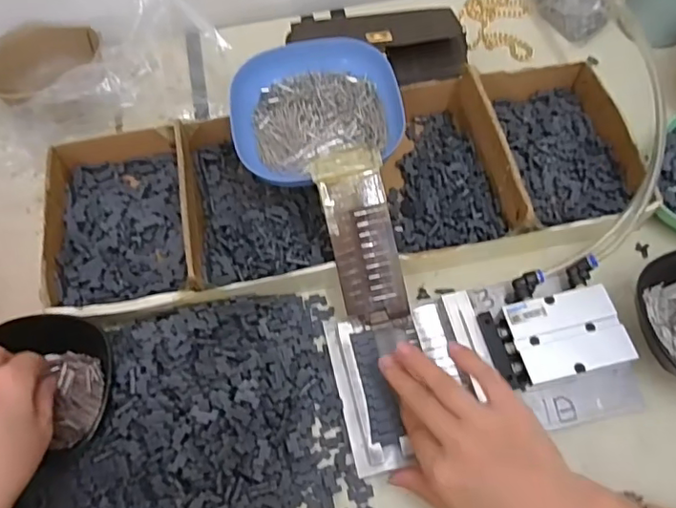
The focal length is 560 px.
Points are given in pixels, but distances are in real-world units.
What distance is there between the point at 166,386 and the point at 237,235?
0.461ft

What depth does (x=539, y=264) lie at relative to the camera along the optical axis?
488 millimetres

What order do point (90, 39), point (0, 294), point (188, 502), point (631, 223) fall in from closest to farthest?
point (188, 502) → point (631, 223) → point (0, 294) → point (90, 39)

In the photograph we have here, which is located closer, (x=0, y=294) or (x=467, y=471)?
(x=467, y=471)

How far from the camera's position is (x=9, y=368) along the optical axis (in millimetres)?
347

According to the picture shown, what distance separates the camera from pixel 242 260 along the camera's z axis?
46.3cm

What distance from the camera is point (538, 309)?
0.427 m

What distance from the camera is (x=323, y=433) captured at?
0.423 m

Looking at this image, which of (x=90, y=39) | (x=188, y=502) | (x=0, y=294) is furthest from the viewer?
(x=90, y=39)

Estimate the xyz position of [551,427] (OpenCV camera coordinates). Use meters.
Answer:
(0.158, 0.128, 0.413)

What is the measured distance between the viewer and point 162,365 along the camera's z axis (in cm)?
41.4

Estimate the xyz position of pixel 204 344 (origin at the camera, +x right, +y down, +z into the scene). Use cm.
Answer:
(-10.2, 6.9, 42.8)

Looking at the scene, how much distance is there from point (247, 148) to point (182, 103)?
0.477ft

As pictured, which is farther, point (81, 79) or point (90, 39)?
point (90, 39)

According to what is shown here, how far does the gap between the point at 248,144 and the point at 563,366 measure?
0.304m

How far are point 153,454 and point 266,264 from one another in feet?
0.544

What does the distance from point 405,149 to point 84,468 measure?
14.79 inches

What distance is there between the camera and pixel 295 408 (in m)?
0.422

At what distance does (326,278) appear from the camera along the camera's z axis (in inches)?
18.96

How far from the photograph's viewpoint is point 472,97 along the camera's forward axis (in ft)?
1.614

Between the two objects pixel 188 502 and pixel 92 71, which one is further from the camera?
pixel 92 71

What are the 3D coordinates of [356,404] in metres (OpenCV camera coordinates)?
(0.014, 0.112, 0.415)

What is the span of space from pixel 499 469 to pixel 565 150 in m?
0.320
